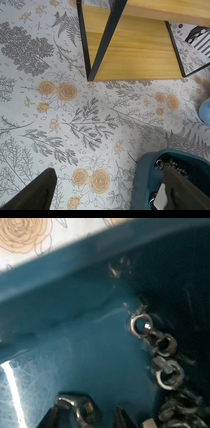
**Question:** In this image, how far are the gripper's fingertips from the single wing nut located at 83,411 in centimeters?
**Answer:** It measures 0.4 cm.

